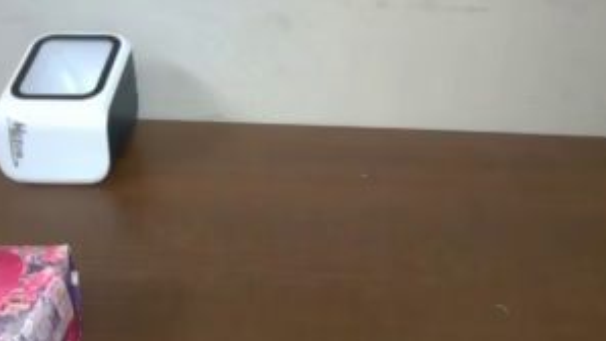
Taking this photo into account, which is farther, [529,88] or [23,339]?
[529,88]

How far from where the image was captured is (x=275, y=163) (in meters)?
0.568

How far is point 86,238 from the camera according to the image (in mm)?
467

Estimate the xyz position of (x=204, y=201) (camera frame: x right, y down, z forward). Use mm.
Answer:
(-75, 24, 510)

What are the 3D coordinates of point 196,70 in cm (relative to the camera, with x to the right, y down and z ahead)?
(-10.0, -9.5, 63.7)

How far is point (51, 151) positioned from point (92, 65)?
81 millimetres

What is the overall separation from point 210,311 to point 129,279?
0.064m

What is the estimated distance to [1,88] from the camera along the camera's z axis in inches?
26.24

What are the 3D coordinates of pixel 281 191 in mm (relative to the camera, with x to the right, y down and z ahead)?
(-16, 17, 522)

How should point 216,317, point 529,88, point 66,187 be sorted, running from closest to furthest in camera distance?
1. point 216,317
2. point 66,187
3. point 529,88

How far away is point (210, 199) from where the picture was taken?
0.513 meters

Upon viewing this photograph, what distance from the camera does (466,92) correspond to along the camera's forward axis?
61.8cm

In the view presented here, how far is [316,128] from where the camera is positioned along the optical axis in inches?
25.02

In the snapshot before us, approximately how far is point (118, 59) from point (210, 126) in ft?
0.369

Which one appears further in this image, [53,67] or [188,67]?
[188,67]

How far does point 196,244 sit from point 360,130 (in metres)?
0.234

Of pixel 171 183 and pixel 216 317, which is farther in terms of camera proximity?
pixel 171 183

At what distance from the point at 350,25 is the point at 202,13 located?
136 millimetres

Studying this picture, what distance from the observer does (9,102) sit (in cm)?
52.7

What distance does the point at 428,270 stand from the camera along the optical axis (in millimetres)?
424

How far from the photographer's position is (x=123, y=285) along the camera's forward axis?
0.416 m

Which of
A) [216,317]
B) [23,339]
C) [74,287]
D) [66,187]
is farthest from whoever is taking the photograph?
[66,187]

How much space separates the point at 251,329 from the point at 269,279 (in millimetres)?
49
